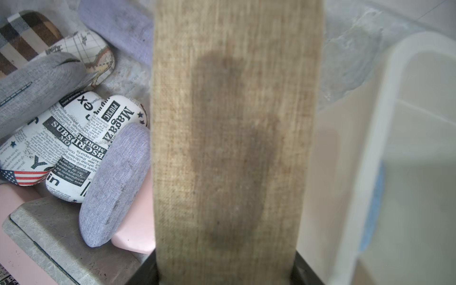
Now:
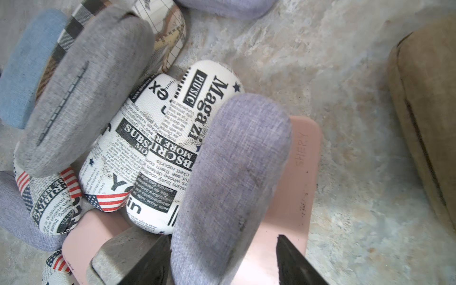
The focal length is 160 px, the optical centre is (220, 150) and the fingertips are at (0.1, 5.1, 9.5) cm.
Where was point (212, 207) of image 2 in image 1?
[109, 179]
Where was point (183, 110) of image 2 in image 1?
[101, 122]
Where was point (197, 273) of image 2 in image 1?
[95, 216]
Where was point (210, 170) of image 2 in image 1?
[111, 160]
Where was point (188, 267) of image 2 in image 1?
[91, 215]
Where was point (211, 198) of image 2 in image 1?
[109, 175]
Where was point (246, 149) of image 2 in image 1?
[129, 152]
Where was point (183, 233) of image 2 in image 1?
[90, 196]
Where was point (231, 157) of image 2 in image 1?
[122, 154]
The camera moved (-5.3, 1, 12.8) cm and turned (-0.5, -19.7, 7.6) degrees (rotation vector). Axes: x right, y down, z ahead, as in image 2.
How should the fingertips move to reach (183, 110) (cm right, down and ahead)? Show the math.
Same point in image 1: (101, 122)
Lens distortion: small
Corrected for the turn = (101, 122) rotated by (0.5, 19.7, -7.6) degrees = (169, 135)
Parallax in y = 135 − 110 = 25 px
Pixels from centre = 135 − 150 = -15 px
Depth = (focal length × move down − pixels from centre × move ahead) / parallax = (160 × 1 − (-15) × 12.8) / 25 = (160 − (-192)) / 25 = 352 / 25 = 14.1 cm
Right of the camera ≈ -3.3 cm
Down from the camera ≈ -3.3 cm
From the fingertips = (right, down, depth) − fingertips = (-3.3, -3.3, 14.1) − (0.1, 5.1, 9.5) = (-3.4, -8.4, 4.6) cm
Would closing now pinch that exact spot? no
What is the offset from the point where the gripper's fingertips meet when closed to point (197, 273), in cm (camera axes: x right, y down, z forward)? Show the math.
Same point in image 1: (95, 216)
Lens distortion: small
Corrected for the turn = (95, 216) rotated by (0.5, 19.7, -7.6) degrees = (175, 214)
Parallax in y = 214 − 273 = -59 px
Pixels from centre = 214 − 150 = 64 px
Depth = (focal length × move down − pixels from centre × move ahead) / parallax = (160 × 1 − 64 × 12.8) / (-59) = (160 − 819.2) / (-59) = -659.2 / (-59) = 11.2 cm
Right of the camera ≈ -1.6 cm
Down from the camera ≈ 8.0 cm
From the fingertips = (right, down, depth) − fingertips = (-1.6, 8.0, 11.2) − (0.1, 5.1, 9.5) = (-1.7, 2.9, 1.7) cm
Would closing now pinch that exact spot? no
